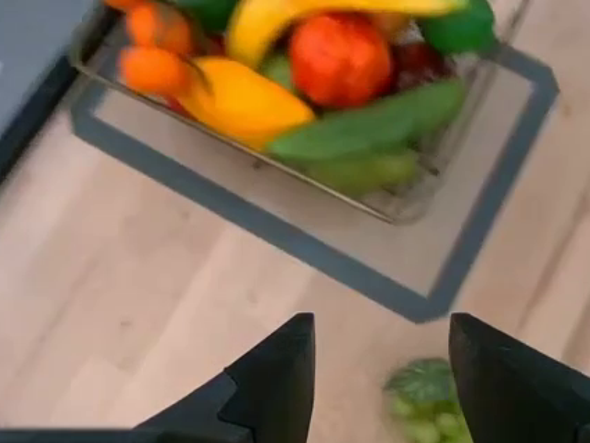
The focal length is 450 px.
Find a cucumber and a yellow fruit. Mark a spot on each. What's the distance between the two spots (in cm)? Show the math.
Cucumber: pixel (379, 127), depth ≈ 33.1 cm
Yellow fruit: pixel (264, 29), depth ≈ 34.1 cm
Gap across the image ≈ 11.6 cm
Depth gap = 34.1 - 33.1 = 1.0 cm
Distance = √(gap across the image² + depth gap²) = √(11.6² + 1.0²) = 11.6 cm
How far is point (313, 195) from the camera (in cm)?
43.1
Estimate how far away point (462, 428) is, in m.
0.356
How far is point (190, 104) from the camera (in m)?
0.330
